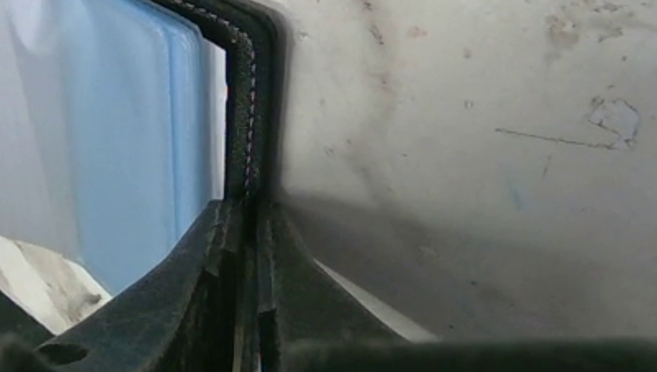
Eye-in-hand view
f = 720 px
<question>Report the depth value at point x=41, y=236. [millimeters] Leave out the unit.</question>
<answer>197</answer>
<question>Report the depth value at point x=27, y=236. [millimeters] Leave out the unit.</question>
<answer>199</answer>
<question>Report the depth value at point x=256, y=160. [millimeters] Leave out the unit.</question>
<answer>141</answer>
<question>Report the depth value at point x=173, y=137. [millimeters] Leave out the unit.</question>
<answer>144</answer>
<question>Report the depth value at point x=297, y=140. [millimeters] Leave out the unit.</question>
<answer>137</answer>
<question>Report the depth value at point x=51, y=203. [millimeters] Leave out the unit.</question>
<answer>187</answer>
